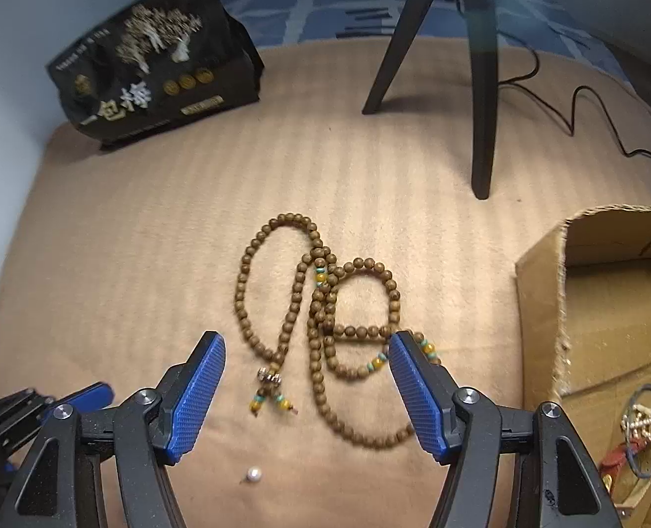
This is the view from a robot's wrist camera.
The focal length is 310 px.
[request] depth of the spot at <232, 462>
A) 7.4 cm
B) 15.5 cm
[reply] B) 15.5 cm
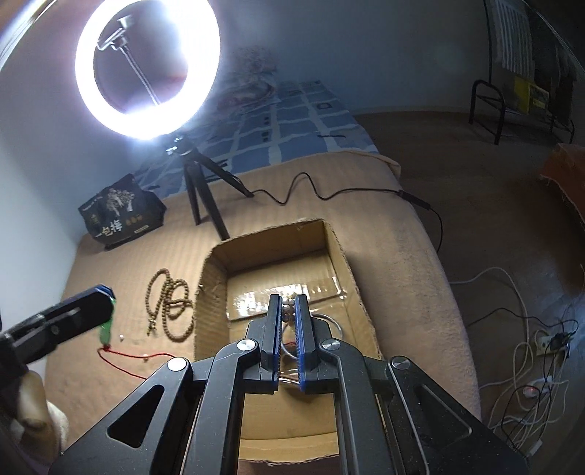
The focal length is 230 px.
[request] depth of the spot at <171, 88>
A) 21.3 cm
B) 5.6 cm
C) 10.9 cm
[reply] A) 21.3 cm
